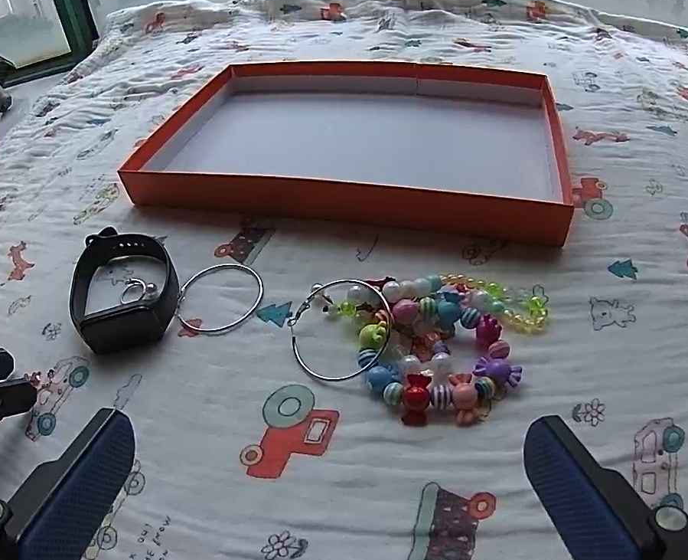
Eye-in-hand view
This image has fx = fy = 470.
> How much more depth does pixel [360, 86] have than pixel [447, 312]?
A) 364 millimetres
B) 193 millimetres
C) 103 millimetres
B
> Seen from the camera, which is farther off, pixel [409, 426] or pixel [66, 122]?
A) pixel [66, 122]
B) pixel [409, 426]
A
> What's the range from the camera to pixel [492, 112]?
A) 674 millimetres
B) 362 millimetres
B
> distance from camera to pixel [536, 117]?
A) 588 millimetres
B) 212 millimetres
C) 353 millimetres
C
